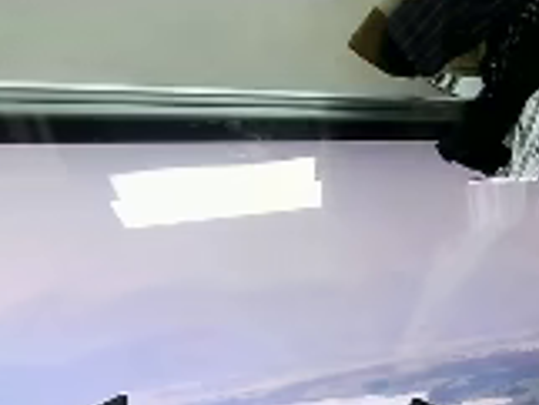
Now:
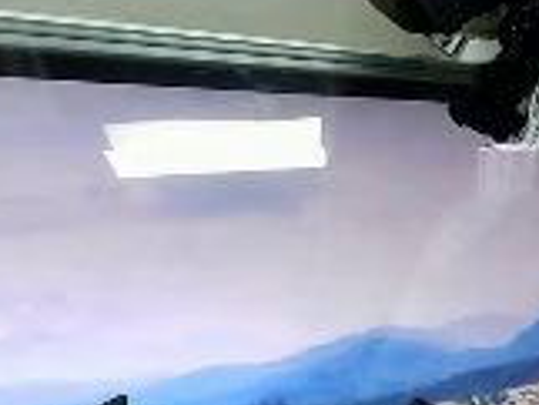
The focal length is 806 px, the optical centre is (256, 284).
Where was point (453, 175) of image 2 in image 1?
[445, 210]
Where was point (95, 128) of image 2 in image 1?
[99, 184]
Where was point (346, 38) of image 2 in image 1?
[335, 85]
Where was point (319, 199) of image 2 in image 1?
[316, 239]
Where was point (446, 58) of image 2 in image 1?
[435, 97]
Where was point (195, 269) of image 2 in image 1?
[201, 312]
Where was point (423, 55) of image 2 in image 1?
[411, 96]
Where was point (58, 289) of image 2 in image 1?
[72, 338]
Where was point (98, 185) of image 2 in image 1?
[105, 238]
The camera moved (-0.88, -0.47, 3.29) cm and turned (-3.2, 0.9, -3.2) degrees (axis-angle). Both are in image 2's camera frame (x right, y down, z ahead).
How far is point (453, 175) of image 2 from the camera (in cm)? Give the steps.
Same point in image 1: (445, 210)
Lens distortion: small
Without the rotation = (445, 210) rotated by (3.2, -0.9, 3.2) degrees = (438, 175)
Disparity in x = 438 - 453 = -15 px
Pixels from centre = 438 - 256 = 182 px
Depth = (focal length * move right - pixels from centre * move ahead) / disparity = (806 * (-0.88) - 182 * 3.29) / (-15) = (-709.28 - 598.78) / (-15) = -1308.06 / (-15) = 87.2 cm
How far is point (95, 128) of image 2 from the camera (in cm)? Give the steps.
Same point in image 1: (99, 184)
Lens distortion: small
Without the rotation = (99, 184) rotated by (3.2, -0.9, 3.2) degrees = (92, 128)
Disparity in x = 92 - 95 = -3 px, too small to triangulate
Depth ≈ 71.0 cm
